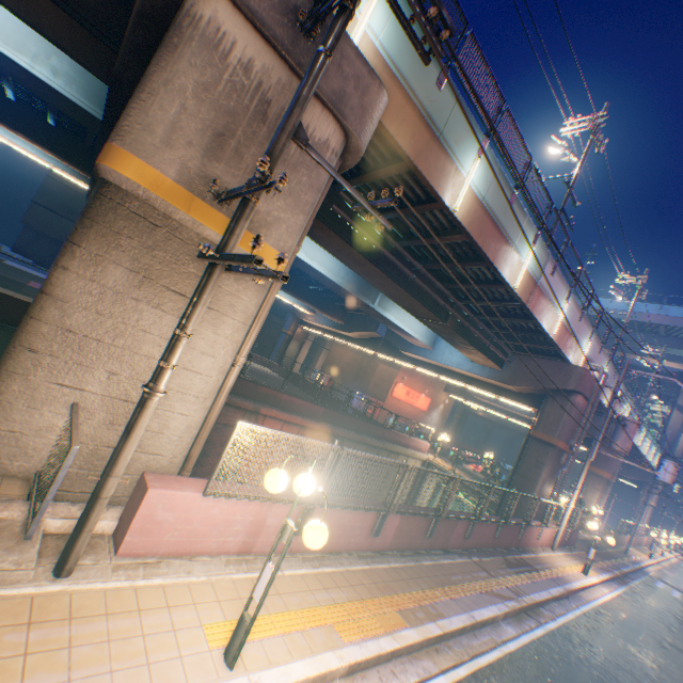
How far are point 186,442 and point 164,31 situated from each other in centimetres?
724

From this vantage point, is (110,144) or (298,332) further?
(298,332)

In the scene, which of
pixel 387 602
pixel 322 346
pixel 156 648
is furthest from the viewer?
pixel 322 346

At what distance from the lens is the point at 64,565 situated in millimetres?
3965

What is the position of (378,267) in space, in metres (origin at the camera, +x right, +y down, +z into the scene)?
(1.48, -2.97, 13.69)

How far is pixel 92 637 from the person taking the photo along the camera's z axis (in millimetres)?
3516

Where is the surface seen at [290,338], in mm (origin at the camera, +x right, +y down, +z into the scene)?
(-6383, -336, 43000)

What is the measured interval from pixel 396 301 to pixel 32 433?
1466 cm

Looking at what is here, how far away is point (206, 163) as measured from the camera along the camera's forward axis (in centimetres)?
548

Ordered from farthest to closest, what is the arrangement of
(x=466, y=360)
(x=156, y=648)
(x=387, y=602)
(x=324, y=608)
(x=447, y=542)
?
(x=466, y=360)
(x=447, y=542)
(x=387, y=602)
(x=324, y=608)
(x=156, y=648)

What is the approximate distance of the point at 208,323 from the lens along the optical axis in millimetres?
6109

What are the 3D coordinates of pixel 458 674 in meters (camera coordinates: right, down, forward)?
(1.95, 5.57, 5.70)

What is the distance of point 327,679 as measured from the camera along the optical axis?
4.43 meters

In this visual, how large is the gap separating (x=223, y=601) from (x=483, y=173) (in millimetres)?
12484

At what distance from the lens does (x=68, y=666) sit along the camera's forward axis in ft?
10.5

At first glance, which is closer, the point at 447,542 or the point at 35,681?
the point at 35,681

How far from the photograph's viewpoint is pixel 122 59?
6.60m

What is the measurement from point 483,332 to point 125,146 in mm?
18569

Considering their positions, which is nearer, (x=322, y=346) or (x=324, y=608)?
(x=324, y=608)

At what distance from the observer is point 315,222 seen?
471 inches

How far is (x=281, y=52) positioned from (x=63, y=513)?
774 centimetres

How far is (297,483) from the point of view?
4.36 metres

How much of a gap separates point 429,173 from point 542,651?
11916 mm
